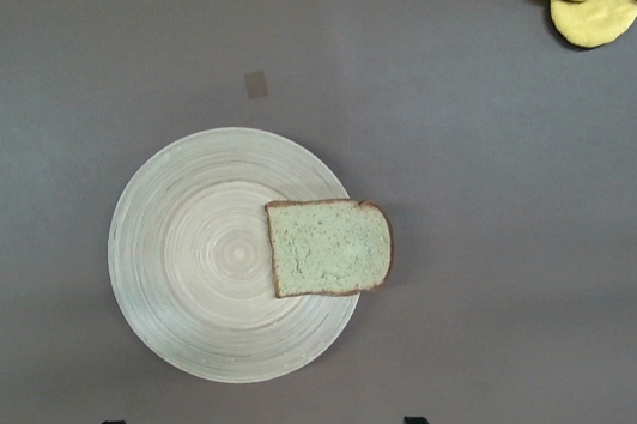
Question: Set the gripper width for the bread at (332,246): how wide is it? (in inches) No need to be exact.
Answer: 5 inches.

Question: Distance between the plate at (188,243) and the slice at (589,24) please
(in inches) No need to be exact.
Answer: 21 inches.

